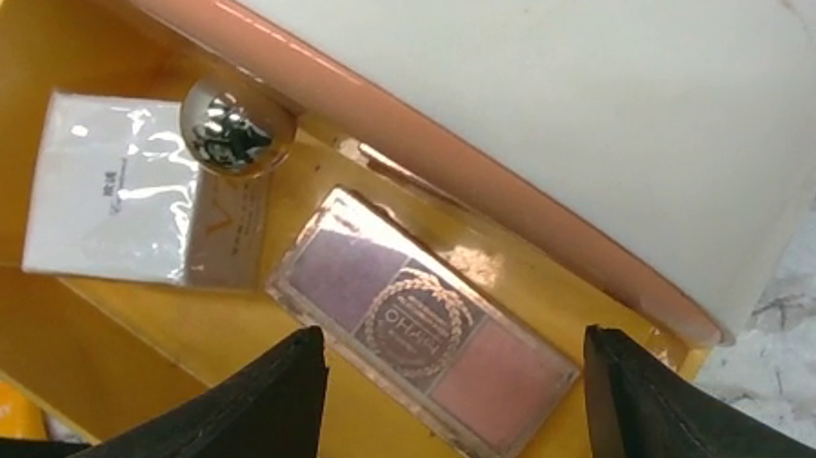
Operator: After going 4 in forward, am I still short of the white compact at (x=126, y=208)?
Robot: no
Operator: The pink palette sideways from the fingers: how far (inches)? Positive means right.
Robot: -1
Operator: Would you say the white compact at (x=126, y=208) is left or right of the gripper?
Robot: left
